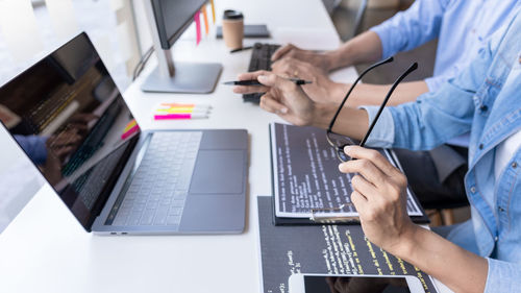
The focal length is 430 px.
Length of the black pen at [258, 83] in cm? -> Looks like 14.7 cm.
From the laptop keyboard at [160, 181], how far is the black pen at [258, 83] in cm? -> Close to 25.0 cm.
